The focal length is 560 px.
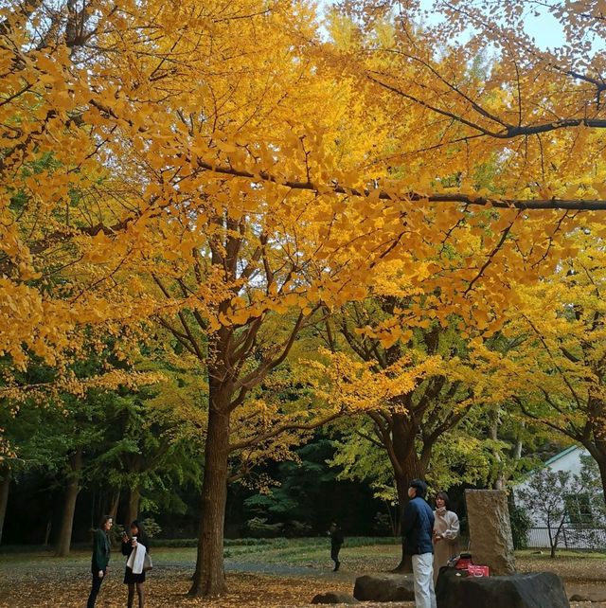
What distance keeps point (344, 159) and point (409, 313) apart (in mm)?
5251

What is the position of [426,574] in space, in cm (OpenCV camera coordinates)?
(116, 254, 530)

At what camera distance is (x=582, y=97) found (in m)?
4.21

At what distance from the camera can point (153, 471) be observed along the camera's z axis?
67.4 feet

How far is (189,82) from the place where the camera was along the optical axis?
5.26 meters

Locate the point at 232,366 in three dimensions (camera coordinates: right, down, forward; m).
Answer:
(-1.18, 1.06, 9.48)

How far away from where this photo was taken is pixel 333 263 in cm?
673

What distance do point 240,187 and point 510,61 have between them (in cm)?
294

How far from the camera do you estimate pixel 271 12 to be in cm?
625

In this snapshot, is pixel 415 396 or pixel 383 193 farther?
pixel 415 396

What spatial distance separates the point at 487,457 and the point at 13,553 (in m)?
19.5

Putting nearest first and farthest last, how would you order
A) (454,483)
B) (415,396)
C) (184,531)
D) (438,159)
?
(438,159), (415,396), (454,483), (184,531)

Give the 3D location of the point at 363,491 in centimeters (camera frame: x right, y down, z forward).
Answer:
(286, 891, 2689)

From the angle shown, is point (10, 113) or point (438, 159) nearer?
point (10, 113)

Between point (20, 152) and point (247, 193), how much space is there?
8.25ft

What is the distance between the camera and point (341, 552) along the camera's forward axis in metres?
20.3

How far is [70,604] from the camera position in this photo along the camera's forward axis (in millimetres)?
8328

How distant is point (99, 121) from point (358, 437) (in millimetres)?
14929

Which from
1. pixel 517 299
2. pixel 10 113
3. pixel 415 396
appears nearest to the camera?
pixel 517 299

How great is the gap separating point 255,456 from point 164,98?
884cm

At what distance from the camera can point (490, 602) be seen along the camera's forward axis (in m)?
5.17

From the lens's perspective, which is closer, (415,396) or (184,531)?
(415,396)

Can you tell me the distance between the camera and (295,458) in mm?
13789
